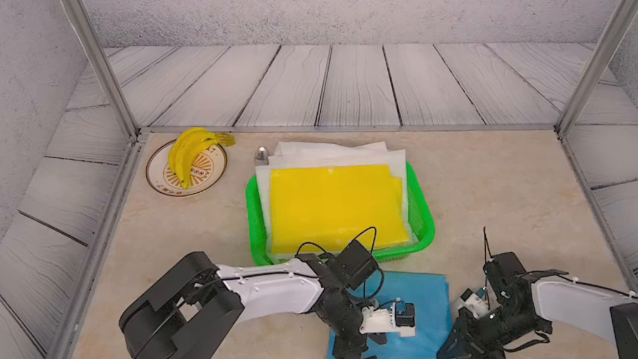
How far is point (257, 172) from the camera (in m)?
0.993
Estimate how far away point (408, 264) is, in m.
0.974
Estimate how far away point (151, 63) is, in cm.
111.8
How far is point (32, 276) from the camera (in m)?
0.852
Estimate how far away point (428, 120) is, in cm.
126.3
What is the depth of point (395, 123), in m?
1.264
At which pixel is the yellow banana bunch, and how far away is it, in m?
(189, 142), 1.124 m
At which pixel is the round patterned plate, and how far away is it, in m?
(208, 168), 1.146 m
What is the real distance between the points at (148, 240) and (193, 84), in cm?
40.4
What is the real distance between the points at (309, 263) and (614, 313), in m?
0.382
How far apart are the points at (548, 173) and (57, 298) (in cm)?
115.4
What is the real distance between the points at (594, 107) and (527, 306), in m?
0.706
